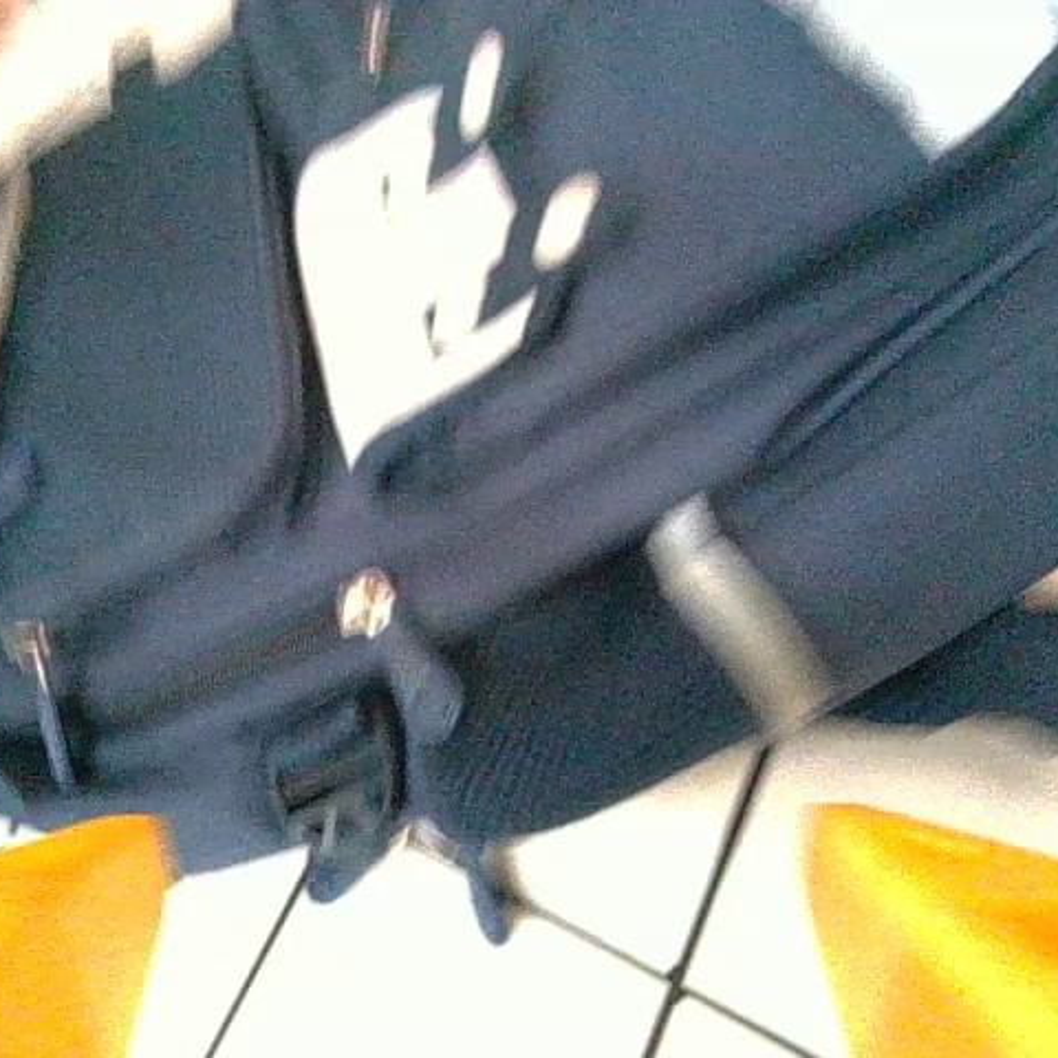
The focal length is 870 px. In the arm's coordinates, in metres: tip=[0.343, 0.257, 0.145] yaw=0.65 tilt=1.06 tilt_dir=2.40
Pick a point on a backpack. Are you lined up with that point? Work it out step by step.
Backpack: pixel (483, 413)
Going straight down, the gripper lands at: (650, 981)
Gap right in the picture ≈ -0.014 m
Gap up in the picture ≈ 0.111 m
Picture right, in the arm's axes = (cos(yaw), sin(yaw)) = (cos(0.65), sin(0.65)) = (0.796, 0.605)
Picture up, in the arm's axes = (-sin(yaw), cos(yaw)) = (-0.605, 0.796)
Move = gap right × picture right + gap up × picture up = -0.014 × (0.796, 0.605) + 0.111 × (-0.605, 0.796) = (-0.078, 0.080) m
Goal = tip + move = (0.343, 0.257) + (-0.078, 0.080) = (0.265, 0.337) m
Length of the move = √((-0.078)² + 0.080²) = 0.112 m
Lined up (within 0.02 m)? 0.112 ≥ 0.02, so no
